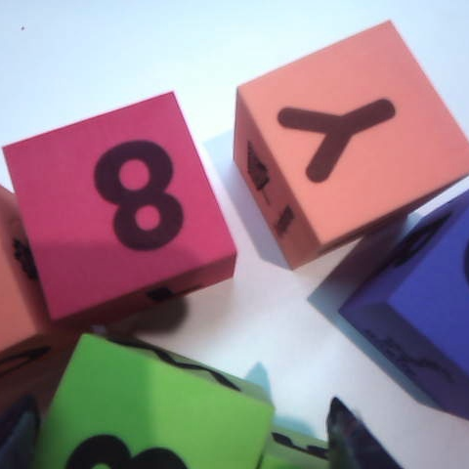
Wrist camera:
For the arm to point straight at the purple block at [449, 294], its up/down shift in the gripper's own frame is 12 mm up.
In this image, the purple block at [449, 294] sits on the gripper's right.
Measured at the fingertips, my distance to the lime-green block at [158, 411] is 13 mm.
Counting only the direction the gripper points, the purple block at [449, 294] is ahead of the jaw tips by 26 mm.
